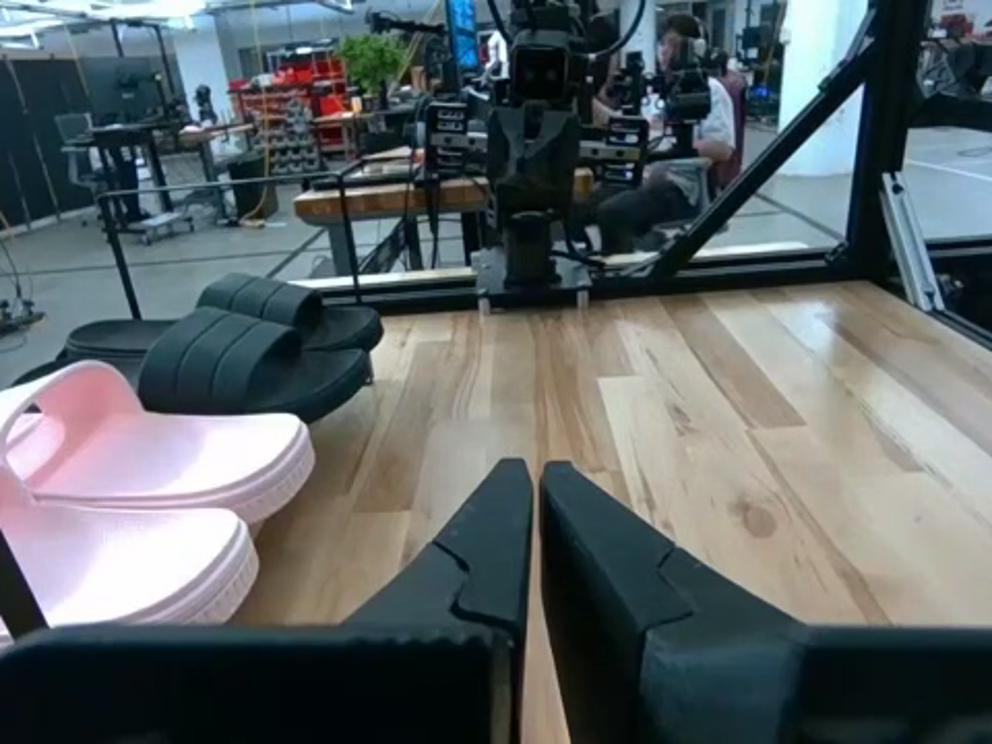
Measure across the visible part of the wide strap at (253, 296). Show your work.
Actual span ~ 8.4 cm
Edge pixels: (208, 287), (319, 310)
Span in pixels = sqrt((319 - 208)**2 + (310 - 287)**2) = 113 px
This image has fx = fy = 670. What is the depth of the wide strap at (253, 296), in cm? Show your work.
Depth = focal length * actual span / span in pixels = 670 * 8.4 / 113 = 49.8 cm
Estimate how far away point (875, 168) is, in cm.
69.1
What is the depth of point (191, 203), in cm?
546.1
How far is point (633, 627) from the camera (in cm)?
6.0
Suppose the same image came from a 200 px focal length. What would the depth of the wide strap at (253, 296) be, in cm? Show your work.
Depth = focal length * actual span / span in pixels = 200 * 8.4 / 113 = 14.9 cm
